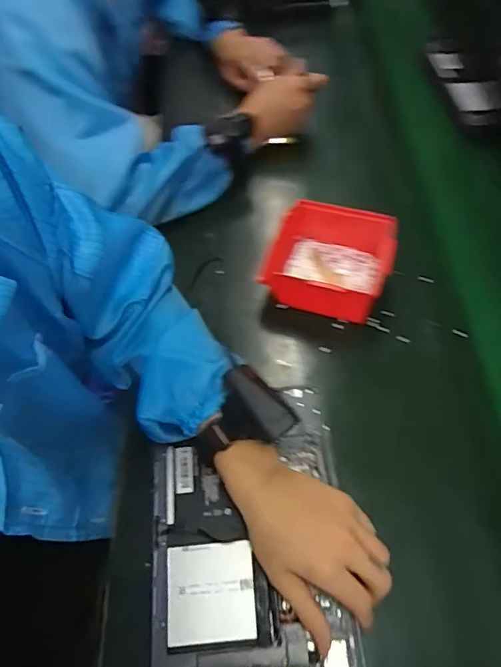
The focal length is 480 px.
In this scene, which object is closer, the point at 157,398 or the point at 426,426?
the point at 157,398

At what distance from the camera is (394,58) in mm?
789

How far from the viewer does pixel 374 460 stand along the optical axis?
21.36 inches

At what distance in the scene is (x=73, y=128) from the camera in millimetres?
554

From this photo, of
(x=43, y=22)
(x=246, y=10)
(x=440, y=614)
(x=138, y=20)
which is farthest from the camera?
(x=246, y=10)

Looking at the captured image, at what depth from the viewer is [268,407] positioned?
392 millimetres

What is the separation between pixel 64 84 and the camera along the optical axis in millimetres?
528

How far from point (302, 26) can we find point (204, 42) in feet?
0.600

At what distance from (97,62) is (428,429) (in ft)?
1.864

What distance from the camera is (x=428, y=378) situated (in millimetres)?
537

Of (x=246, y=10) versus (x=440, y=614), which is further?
(x=246, y=10)

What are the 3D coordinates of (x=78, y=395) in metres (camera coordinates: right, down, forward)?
(-0.137, 0.050, 0.379)

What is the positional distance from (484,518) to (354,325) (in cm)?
24.1

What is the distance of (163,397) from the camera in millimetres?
404

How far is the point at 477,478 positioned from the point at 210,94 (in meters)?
0.830

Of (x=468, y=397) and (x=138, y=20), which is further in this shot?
(x=138, y=20)

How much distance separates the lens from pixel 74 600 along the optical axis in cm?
47.3

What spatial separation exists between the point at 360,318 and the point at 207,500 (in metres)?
0.262

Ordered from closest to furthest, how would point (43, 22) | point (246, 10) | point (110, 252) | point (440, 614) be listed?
point (110, 252) → point (440, 614) → point (43, 22) → point (246, 10)

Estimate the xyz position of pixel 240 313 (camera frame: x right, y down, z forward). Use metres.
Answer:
(-0.012, -0.024, 0.571)

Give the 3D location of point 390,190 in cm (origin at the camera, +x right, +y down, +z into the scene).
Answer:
(19.7, -20.2, 66.9)

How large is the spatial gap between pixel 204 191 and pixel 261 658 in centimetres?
53.3

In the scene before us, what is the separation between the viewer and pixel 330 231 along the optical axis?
595 millimetres
